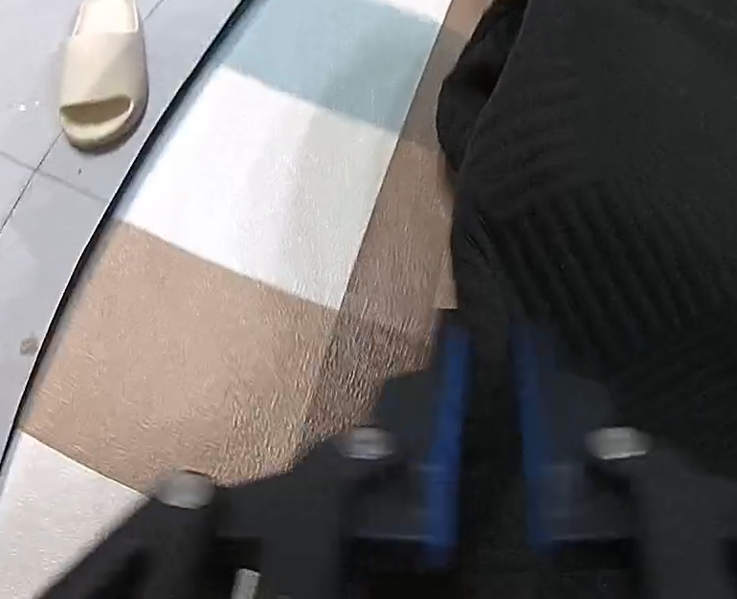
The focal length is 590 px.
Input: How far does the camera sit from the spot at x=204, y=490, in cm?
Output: 7.9
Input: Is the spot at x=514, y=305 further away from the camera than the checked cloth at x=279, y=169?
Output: No
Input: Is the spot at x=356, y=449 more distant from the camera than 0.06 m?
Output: Yes
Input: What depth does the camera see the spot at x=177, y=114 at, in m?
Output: 0.184
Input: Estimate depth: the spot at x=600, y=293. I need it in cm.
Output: 13.5
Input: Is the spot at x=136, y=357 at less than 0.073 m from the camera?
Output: No
